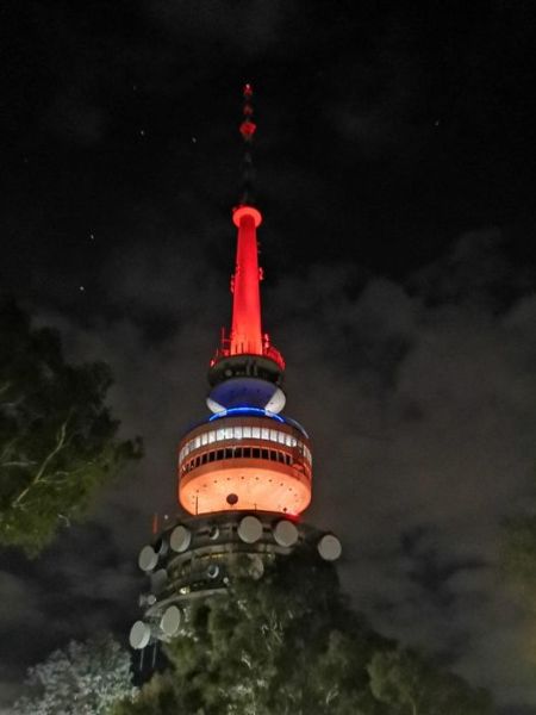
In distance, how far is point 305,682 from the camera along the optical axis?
107 feet

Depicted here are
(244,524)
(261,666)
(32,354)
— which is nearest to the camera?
(32,354)

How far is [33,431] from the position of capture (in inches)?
1008

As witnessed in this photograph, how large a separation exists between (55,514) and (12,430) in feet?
11.8

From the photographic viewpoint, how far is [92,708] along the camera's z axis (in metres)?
48.5

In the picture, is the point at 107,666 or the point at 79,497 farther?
the point at 107,666

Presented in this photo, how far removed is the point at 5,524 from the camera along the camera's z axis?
25953mm

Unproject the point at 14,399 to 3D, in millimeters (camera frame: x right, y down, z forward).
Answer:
(-7194, 1202, 25188)

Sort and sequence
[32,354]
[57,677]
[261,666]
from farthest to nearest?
[57,677], [261,666], [32,354]

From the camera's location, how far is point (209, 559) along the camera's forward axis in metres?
77.2

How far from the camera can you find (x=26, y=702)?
47.9 meters

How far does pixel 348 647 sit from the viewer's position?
31.8 m

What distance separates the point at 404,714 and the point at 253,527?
1838 inches

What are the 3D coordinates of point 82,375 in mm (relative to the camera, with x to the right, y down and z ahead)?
(-5617, 560, 26875)

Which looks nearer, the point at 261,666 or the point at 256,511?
the point at 261,666

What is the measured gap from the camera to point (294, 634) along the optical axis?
33625mm

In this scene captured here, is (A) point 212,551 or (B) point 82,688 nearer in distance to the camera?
(B) point 82,688

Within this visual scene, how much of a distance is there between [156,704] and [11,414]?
1681 centimetres

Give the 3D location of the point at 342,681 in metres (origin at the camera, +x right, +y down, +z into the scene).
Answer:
(2.68, 11.66, 31.95)

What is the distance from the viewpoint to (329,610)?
34594 millimetres

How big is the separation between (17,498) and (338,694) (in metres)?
14.1

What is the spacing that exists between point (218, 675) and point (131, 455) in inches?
438

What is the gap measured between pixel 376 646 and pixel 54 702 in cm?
2311
